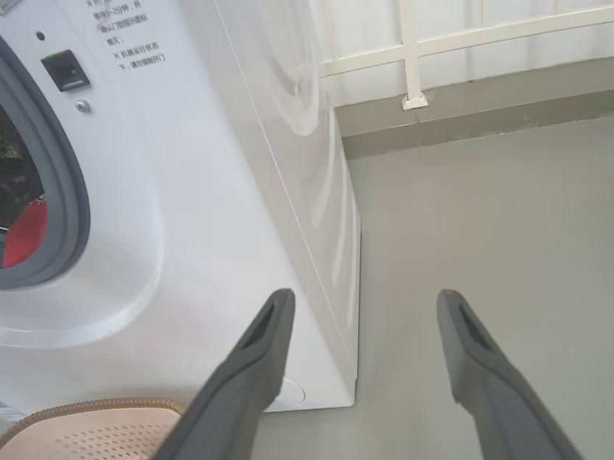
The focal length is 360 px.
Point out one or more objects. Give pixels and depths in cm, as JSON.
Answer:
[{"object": "pale railing", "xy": [413, 44], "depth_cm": 83.1}]

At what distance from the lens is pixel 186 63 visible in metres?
0.203

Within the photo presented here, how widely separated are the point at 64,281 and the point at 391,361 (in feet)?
1.287

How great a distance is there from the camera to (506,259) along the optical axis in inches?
22.08

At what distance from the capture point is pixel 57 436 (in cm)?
45.0

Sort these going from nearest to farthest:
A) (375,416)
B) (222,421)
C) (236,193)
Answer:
(222,421)
(236,193)
(375,416)

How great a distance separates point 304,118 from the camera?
396mm

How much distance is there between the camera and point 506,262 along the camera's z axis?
0.556m

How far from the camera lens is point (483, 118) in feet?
2.743

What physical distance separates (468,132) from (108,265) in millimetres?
823

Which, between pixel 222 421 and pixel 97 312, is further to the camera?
pixel 97 312

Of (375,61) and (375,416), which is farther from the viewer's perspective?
(375,61)

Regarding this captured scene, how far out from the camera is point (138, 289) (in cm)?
35.0

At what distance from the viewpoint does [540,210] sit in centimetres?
62.2

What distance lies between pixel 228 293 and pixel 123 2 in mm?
214

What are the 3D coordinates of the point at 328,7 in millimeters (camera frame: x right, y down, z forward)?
(51, -510, 825)

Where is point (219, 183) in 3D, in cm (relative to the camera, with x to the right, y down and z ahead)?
(-5.7, -3.1, 24.9)

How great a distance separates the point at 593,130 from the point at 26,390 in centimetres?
116.5
